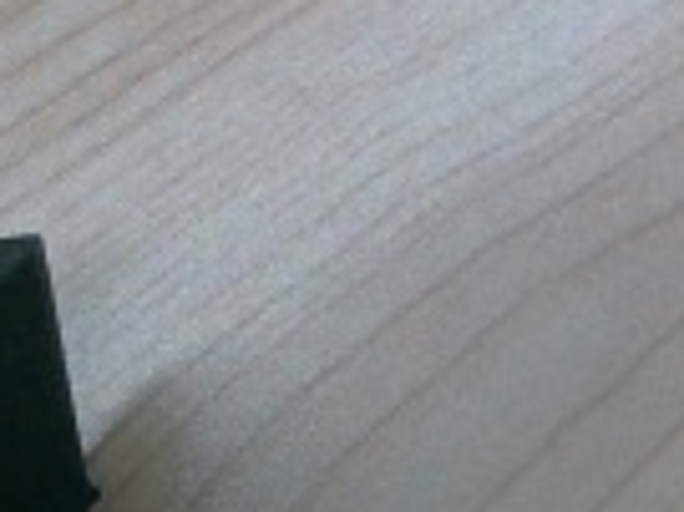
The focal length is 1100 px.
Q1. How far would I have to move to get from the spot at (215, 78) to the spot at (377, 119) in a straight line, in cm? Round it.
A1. 2 cm

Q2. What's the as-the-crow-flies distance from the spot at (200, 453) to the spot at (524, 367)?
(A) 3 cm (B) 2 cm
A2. (A) 3 cm

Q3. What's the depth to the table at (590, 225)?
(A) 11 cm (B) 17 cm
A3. (A) 11 cm

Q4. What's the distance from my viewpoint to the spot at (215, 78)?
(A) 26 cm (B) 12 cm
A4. (B) 12 cm

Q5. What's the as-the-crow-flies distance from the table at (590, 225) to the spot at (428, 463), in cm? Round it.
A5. 3 cm

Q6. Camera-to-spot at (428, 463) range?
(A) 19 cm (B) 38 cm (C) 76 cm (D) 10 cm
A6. (D) 10 cm

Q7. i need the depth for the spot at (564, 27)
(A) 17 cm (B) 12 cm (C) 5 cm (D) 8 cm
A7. (B) 12 cm

